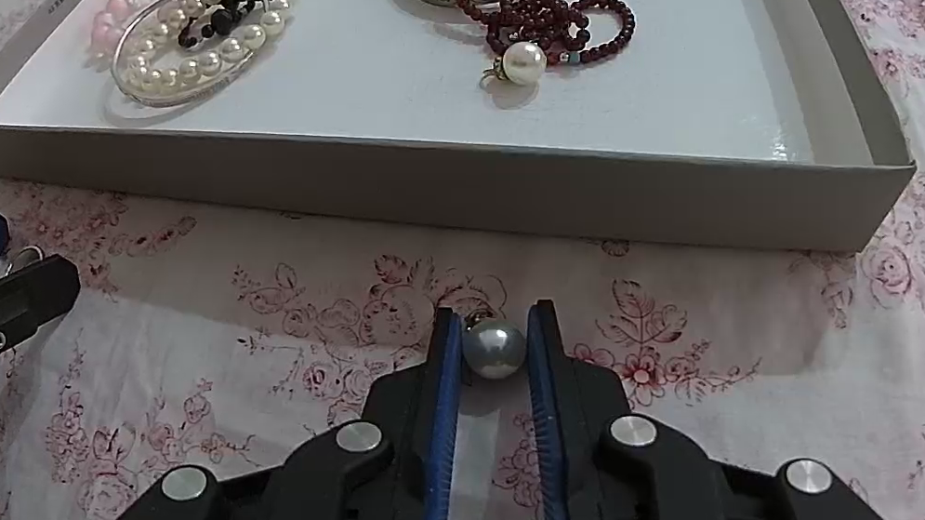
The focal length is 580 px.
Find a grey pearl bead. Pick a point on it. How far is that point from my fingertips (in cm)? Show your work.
Where the fingertips would meet: at (499, 340), depth ~ 12.9 cm
Grey pearl bead: at (493, 343), depth ~ 11.7 cm
Ahead = object depth - fingertip depth = 11.7 - 12.9 = -1.2 cm
Right of the fingertips ~ -0.1 cm
Down from the fingertips ~ -0.3 cm
Distance = sqrt(ahead**2 + right**2 + down**2) = sqrt((-1.2)**2 + (-0.1)**2 + (-0.3)**2) = 1.2 cm
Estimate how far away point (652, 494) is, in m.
0.064
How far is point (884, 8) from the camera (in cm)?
20.5
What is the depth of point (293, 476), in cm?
6.7
